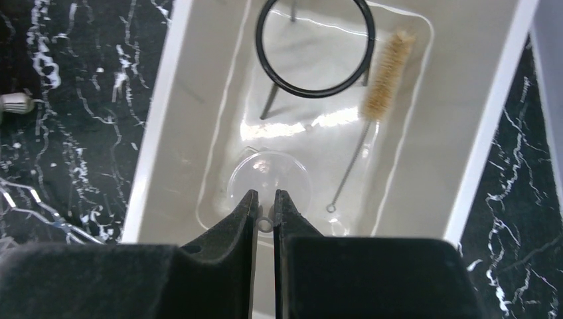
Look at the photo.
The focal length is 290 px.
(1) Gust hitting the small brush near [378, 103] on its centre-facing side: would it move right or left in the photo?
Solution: right
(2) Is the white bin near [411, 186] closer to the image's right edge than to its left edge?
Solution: yes
